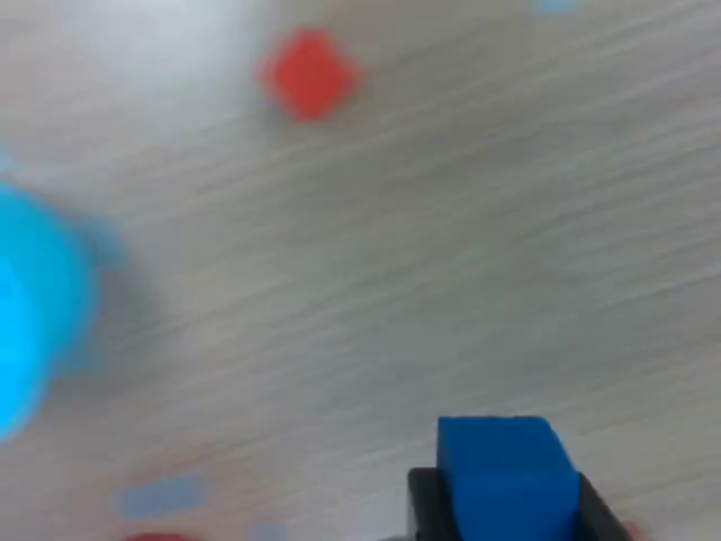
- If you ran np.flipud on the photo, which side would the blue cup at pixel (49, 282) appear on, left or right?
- left
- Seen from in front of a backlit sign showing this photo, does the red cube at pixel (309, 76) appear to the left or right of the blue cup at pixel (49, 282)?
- right
